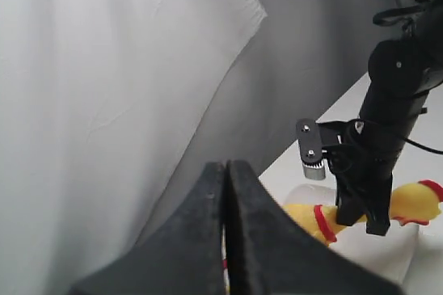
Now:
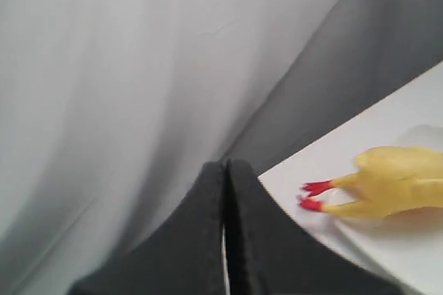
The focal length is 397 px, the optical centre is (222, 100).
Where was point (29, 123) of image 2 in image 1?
out of view
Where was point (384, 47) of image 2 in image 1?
[267, 117]
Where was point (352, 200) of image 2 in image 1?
hidden
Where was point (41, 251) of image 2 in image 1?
out of view
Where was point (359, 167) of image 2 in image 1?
hidden
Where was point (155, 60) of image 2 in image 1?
[45, 166]
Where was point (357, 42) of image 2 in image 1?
[243, 117]
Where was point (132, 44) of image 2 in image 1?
[17, 154]
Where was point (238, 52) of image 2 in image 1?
[132, 143]
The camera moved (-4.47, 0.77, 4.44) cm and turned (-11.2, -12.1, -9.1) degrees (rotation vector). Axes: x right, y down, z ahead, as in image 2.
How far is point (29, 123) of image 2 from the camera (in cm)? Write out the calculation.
Match in image 1: out of view, so can't triangulate
Depth by eye ≈ 80.6 cm
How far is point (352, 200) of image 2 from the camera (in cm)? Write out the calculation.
Match in image 1: hidden, so can't triangulate
Depth by eye ≈ 59.4 cm
